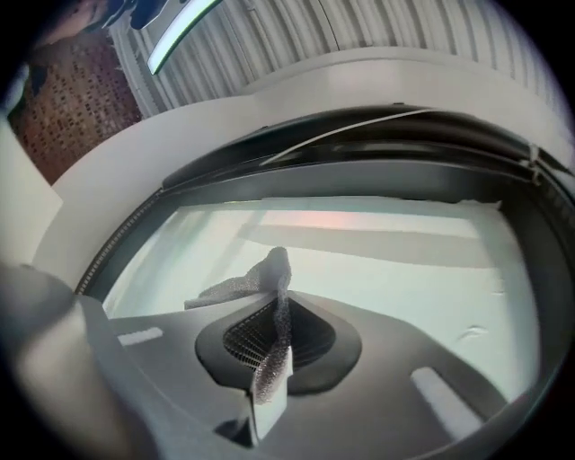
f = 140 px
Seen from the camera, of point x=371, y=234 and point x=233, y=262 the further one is point x=233, y=262.
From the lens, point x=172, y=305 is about 149mm away.
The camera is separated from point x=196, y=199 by 339mm.
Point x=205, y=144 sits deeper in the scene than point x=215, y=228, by 322mm.
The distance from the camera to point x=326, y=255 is 146mm.
